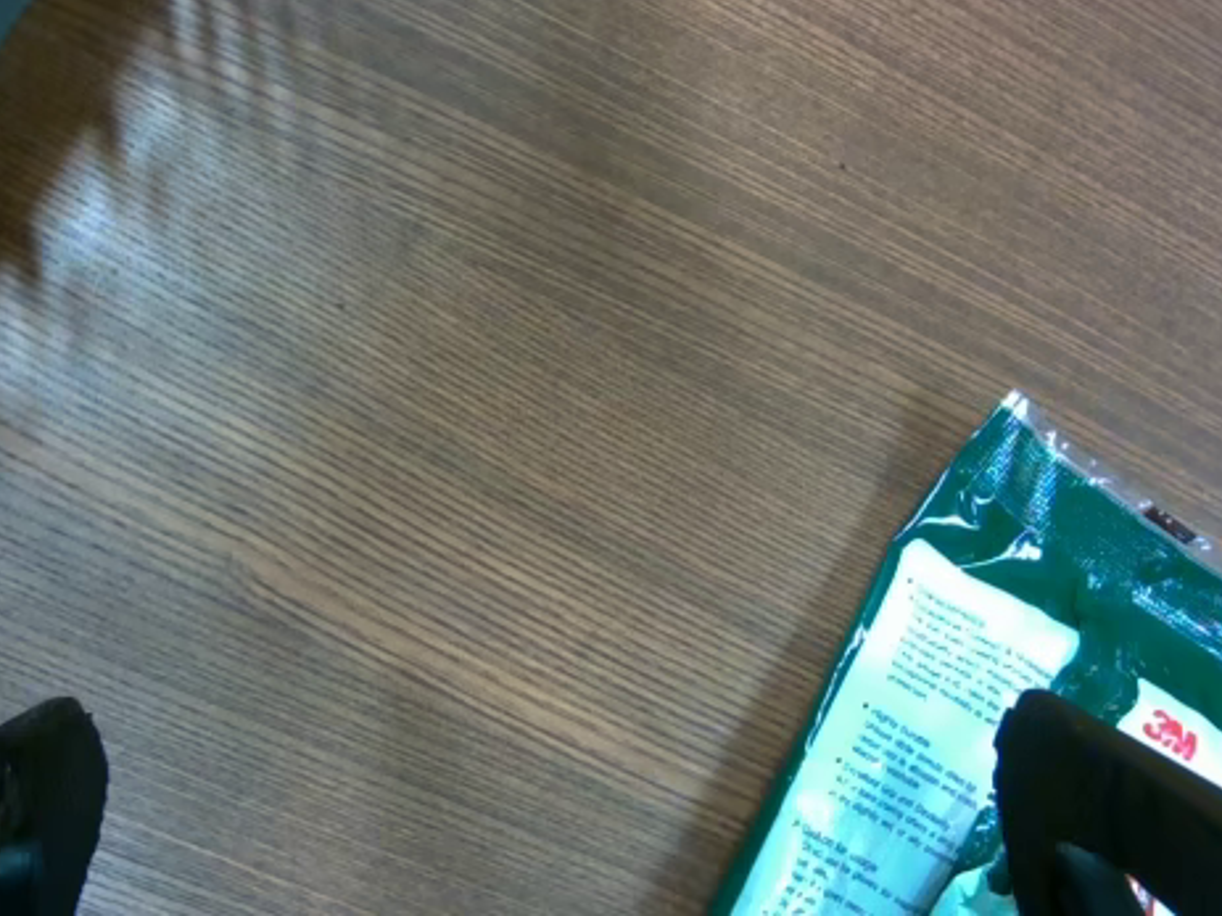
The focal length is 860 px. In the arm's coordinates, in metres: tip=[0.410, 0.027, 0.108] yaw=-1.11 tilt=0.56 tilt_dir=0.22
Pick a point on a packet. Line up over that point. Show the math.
Packet: at (1051, 587)
Going straight down, the gripper lands at: (476, 617)
Gap right in the image ≈ 0.153 m
Gap up in the image ≈ 0.009 m
Image right, in the arm's axes = (cos(yaw), sin(yaw)) = (cos(-1.11), sin(-1.11)) = (0.445, -0.896)
Image up, in the arm's axes = (-sin(yaw), cos(yaw)) = (0.896, 0.445)
Move = gap right * image right + gap up * image up = 0.153 * (0.445, -0.896) + 0.009 * (0.896, 0.445) = (0.076, -0.133) m
New position = tip + move = (0.410, 0.027) + (0.076, -0.133) = (0.486, -0.106) m
Length of the move = sqrt(0.076^2 + (-0.133)^2) = 0.153 m
Lined up already (within 0.02 m)? 0.153 >= 0.02, so no
